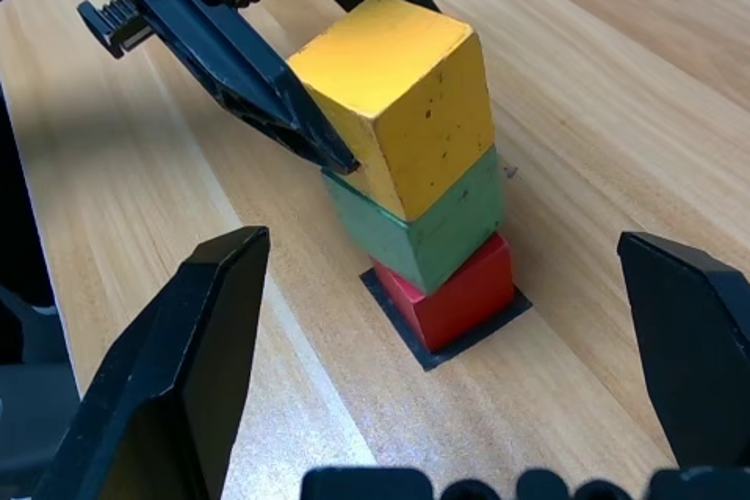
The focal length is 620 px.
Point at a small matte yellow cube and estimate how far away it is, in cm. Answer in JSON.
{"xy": [395, 72], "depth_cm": 16.7}
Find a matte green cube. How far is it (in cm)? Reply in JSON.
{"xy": [426, 248], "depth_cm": 20.3}
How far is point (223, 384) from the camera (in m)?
0.099
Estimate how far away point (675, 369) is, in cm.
10.6
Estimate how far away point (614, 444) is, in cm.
21.3
